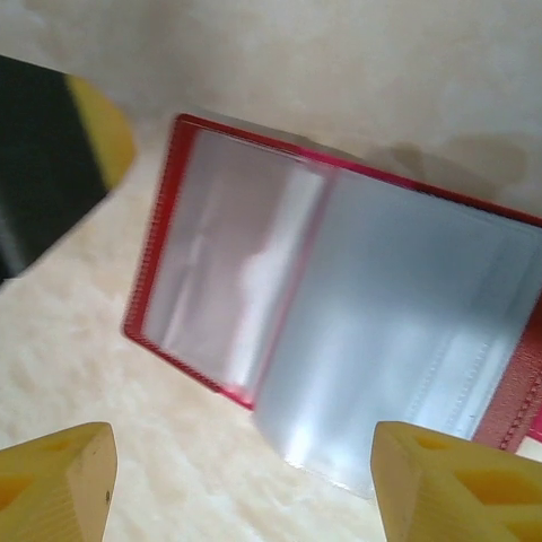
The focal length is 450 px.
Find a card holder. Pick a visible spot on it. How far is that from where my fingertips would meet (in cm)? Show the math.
Where the fingertips would meet: pixel (243, 443), depth ≈ 9.3 cm
Card holder: pixel (337, 294), depth ≈ 16.2 cm
Forward = object depth - fingertip depth = 16.2 - 9.3 = 6.9 cm
Right of the fingertips ≈ 3.5 cm
Down from the fingertips ≈ -2.9 cm
Straight-line distance = sqrt(forward^2 + right^2 + down^2) = sqrt(6.9^2 + 3.5^2 + (-2.9)^2) = 8.3 cm
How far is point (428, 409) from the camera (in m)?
0.146
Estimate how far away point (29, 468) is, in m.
0.072
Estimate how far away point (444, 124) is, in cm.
14.0
